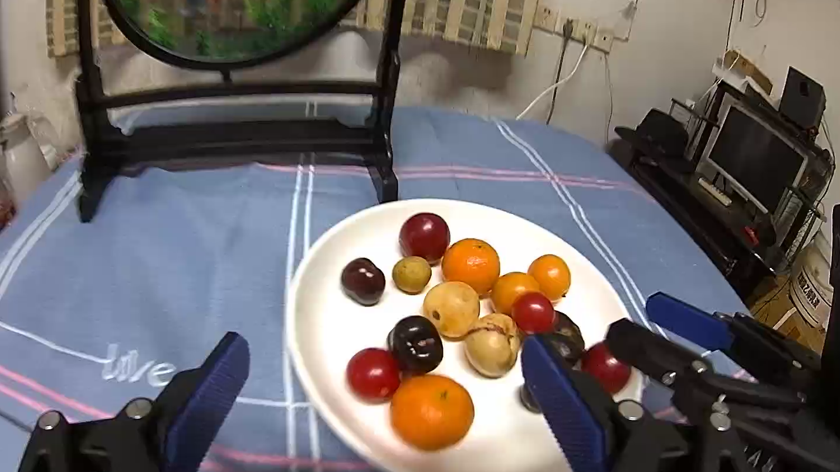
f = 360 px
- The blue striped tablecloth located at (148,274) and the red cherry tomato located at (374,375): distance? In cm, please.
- 20.4 centimetres.
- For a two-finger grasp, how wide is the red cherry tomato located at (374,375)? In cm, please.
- 2.9 centimetres.
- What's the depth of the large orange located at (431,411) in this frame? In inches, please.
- 6.4 inches.
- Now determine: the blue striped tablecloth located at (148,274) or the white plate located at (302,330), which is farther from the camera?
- The blue striped tablecloth.
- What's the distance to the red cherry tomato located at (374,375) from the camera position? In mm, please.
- 180 millimetres.
